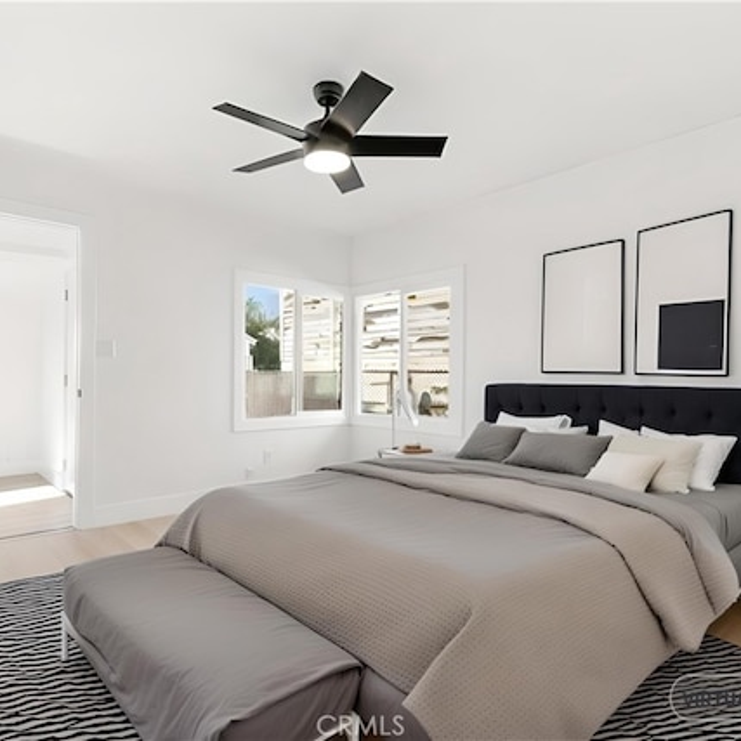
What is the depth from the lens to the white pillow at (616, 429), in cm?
341.1
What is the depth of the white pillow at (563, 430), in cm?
357.2
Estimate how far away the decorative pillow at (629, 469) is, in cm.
274.0
